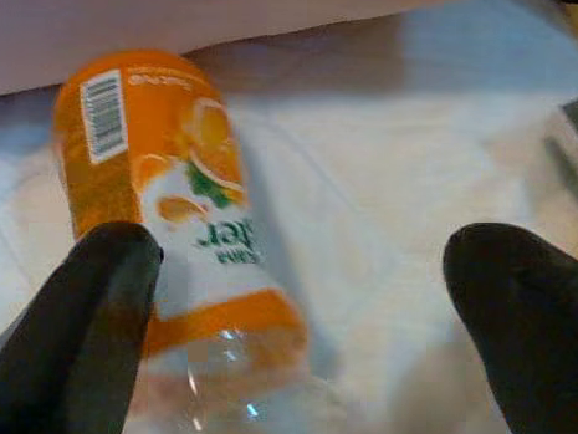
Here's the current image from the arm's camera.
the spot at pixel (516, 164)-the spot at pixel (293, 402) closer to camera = spot at pixel (293, 402)
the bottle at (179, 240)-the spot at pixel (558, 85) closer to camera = bottle at (179, 240)
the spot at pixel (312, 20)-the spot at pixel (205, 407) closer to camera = spot at pixel (205, 407)
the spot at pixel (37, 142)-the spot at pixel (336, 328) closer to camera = spot at pixel (336, 328)
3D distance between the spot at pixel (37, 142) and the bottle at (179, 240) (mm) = 98
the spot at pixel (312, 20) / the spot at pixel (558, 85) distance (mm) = 114
